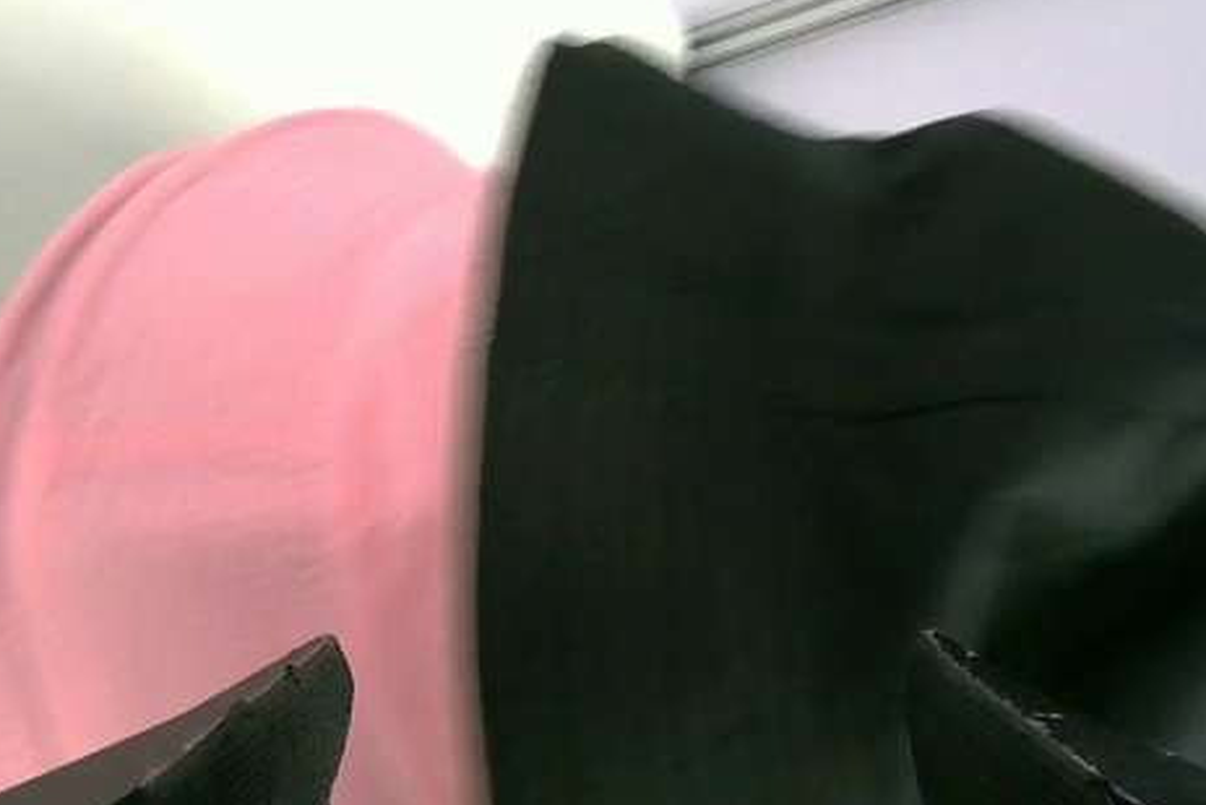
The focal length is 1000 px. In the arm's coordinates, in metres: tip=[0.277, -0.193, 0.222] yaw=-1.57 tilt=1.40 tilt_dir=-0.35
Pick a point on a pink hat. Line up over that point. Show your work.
Pink hat: pixel (199, 472)
Going straight down, the gripper lands at: (609, 654)
Offset right in the image ≈ -0.017 m
Offset up in the image ≈ 0.037 m
Image right, in the arm's axes = (cos(yaw), sin(yaw)) = (cos(-1.57), sin(-1.57)) = (0.001, -1.000)
Image up, in the arm's axes = (-sin(yaw), cos(yaw)) = (1.000, 0.001)
Move = offset right * image right + offset up * image up = -0.017 * (0.001, -1.000) + 0.037 * (1.000, 0.001) = (0.037, 0.017) m
Target = tip + move = (0.277, -0.193) + (0.037, 0.017) = (0.314, -0.176) m
Length of the move = sqrt(0.037^2 + 0.017^2) = 0.041 m
Lined up already (within 0.02 m)? 0.041 >= 0.02, so no
